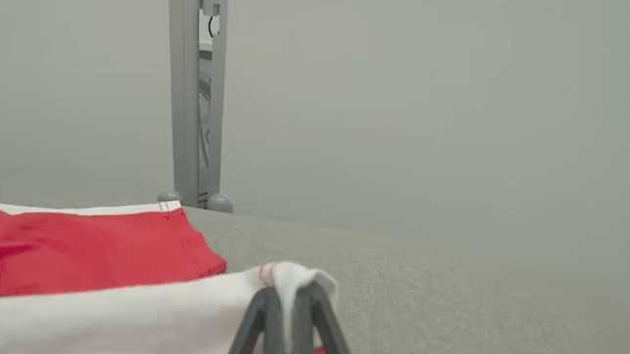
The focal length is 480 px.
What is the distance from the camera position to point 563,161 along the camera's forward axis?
2.139 feet

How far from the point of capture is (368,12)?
0.608 meters

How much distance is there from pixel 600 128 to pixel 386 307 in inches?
18.80

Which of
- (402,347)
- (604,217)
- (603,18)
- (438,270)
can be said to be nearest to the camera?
(402,347)

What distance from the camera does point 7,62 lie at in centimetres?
63.4

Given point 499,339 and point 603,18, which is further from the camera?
point 603,18

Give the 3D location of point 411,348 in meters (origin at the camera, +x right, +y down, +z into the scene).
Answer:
(0.054, 0.097, 0.268)

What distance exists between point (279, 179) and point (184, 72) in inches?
7.70

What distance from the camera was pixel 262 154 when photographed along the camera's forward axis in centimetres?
68.1

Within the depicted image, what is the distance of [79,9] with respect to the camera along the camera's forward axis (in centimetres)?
61.2

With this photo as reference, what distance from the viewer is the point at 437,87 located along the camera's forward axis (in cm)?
63.2

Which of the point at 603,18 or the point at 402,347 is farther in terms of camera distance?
the point at 603,18

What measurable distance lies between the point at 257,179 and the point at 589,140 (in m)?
0.440

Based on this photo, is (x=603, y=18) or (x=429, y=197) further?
(x=429, y=197)

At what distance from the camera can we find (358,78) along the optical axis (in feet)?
2.087

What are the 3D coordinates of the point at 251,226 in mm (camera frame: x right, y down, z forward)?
(-53, 42, 395)

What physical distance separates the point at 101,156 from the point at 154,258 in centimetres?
44.9

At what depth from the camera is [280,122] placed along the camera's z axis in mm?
663

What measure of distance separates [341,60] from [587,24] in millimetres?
289

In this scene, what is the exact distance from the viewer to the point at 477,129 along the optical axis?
64.6 cm

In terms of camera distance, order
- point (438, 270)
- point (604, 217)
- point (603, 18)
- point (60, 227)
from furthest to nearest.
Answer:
point (604, 217)
point (603, 18)
point (438, 270)
point (60, 227)

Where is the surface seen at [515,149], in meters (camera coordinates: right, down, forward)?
(0.262, -0.034, 0.652)

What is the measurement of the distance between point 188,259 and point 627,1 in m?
0.578
